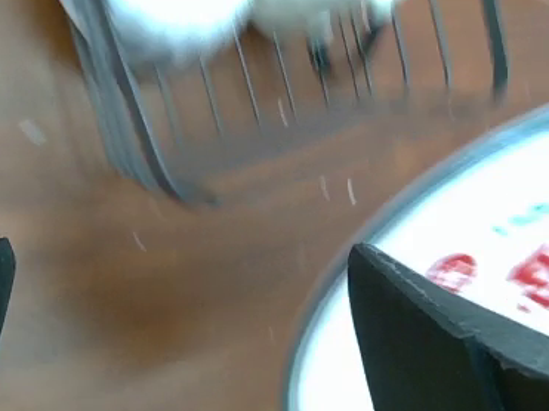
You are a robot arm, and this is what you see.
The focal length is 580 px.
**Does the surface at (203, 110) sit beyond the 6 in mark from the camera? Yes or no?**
yes

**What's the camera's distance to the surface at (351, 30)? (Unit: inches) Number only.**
17.6

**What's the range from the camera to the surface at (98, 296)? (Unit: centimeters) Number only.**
32.6

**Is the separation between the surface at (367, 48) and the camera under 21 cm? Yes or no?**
no

